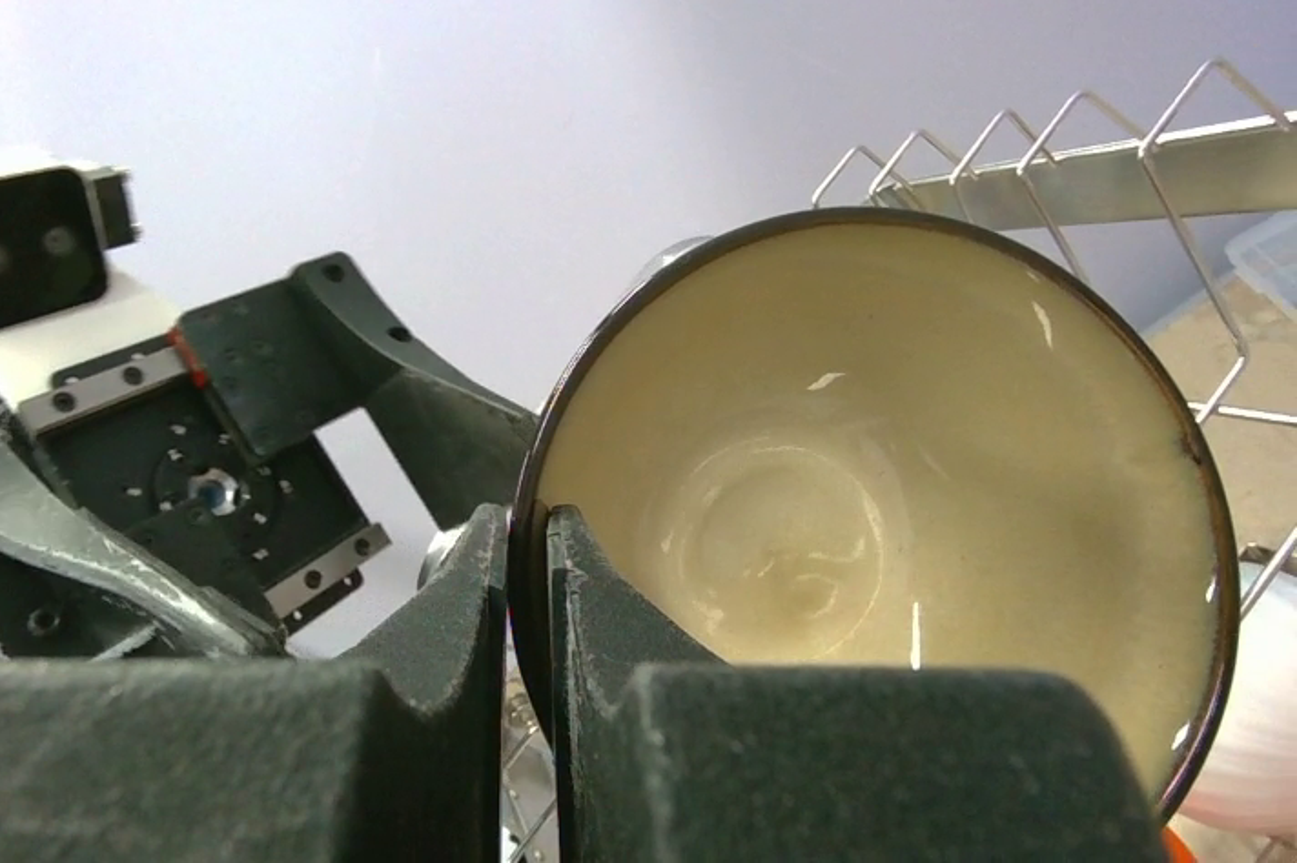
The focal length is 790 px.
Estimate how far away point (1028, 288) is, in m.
0.150
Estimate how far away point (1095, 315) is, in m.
0.148
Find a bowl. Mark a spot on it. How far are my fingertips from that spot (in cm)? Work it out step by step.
Where the fingertips would meet: pixel (531, 520), depth ≈ 15.0 cm
Bowl: pixel (869, 448), depth ≈ 16.7 cm
Forward = object depth - fingertip depth = 16.7 - 15.0 = 1.7 cm
Right of the fingertips ≈ 7.2 cm
Down from the fingertips ≈ -1.3 cm
Total distance = √(forward² + right² + down²) = √(1.7² + 7.2² + (-1.3)²) = 7.5 cm
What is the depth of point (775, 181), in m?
0.606
